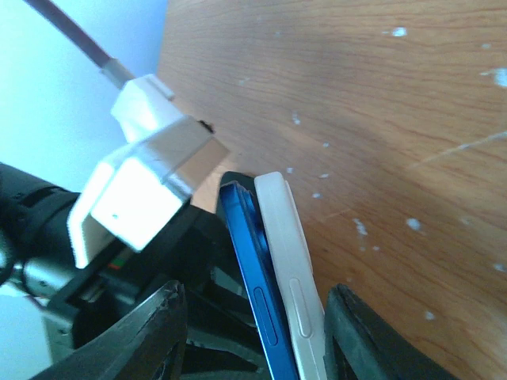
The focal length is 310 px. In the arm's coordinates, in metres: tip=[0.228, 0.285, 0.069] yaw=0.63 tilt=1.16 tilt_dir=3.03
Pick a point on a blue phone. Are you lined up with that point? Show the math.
Blue phone: at (261, 294)
Going straight down, the gripper lands at: (264, 293)
Error right in the image ≈ -0.001 m
Error up in the image ≈ 0.000 m
Image right, in the arm's axes = (cos(yaw), sin(yaw)) = (cos(0.63), sin(0.63)) = (0.808, 0.589)
Image up, in the arm's axes = (-sin(yaw), cos(yaw)) = (-0.589, 0.808)
Move = error right × image right + error up × image up = -0.001 × (0.808, 0.589) + 0.000 × (-0.589, 0.808) = (-0.001, -0.001) m
Target = tip + move = (0.228, 0.285) + (-0.001, -0.001) = (0.227, 0.284) m
Distance to move = √((-0.001)² + (-0.001)²) = 0.001 m
Lined up (within 0.02 m)? 0.001 < 0.02, so yes
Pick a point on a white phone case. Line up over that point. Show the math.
White phone case: at (295, 262)
Going straight down, the gripper lands at: (264, 293)
Error right in the image ≈ 0.003 m
Error up in the image ≈ 0.010 m
Image right, in the arm's axes = (cos(yaw), sin(yaw)) = (cos(0.63), sin(0.63)) = (0.808, 0.589)
Image up, in the arm's axes = (-sin(yaw), cos(yaw)) = (-0.589, 0.808)
Move = error right × image right + error up × image up = 0.003 × (0.808, 0.589) + 0.010 × (-0.589, 0.808) = (-0.003, 0.010) m
Target = tip + move = (0.228, 0.285) + (-0.003, 0.010) = (0.225, 0.295) m
Distance to move = √((-0.003)² + 0.010²) = 0.010 m
Already lined up (within 0.02 m)? 0.010 < 0.02, so yes
